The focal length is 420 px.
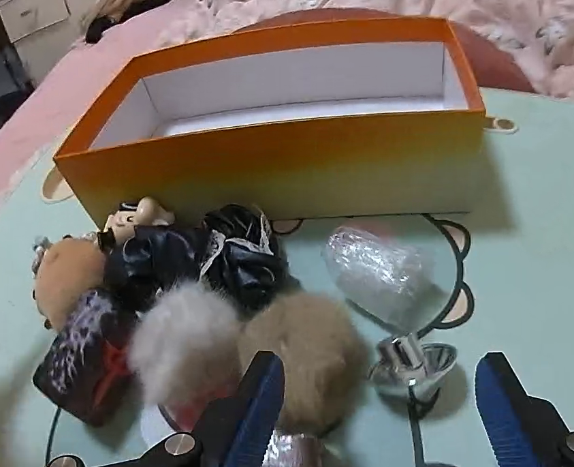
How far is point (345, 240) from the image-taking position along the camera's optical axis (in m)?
0.186

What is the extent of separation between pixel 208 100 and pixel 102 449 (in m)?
0.255

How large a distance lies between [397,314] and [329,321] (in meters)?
0.036

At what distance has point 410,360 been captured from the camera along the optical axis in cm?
14.7

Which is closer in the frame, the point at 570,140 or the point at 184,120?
the point at 570,140

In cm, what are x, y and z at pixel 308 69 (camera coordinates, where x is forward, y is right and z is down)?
(29.3, 1.1, -12.0)

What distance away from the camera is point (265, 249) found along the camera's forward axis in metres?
0.198

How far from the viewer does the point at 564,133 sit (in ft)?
0.873

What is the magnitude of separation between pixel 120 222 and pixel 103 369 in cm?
8.2

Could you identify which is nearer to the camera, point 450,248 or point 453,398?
point 453,398

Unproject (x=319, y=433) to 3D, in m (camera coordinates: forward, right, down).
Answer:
(0.150, 0.010, 0.077)

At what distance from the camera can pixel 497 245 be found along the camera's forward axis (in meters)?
0.202

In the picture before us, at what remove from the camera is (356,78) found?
0.293m

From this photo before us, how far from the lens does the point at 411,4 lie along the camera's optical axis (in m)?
0.612

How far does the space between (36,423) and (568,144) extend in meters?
0.383

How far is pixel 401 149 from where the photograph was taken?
0.189 metres

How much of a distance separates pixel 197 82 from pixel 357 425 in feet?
0.869

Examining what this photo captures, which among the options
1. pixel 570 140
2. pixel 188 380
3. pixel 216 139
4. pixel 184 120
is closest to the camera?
pixel 188 380

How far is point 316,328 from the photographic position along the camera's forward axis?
15.3 cm

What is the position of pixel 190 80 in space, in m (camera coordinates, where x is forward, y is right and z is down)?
(0.307, -0.079, -0.117)

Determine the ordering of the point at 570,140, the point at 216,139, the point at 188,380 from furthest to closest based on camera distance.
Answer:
the point at 570,140 → the point at 216,139 → the point at 188,380

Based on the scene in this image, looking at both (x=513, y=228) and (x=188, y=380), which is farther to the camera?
(x=513, y=228)

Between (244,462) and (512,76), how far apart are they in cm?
41.6
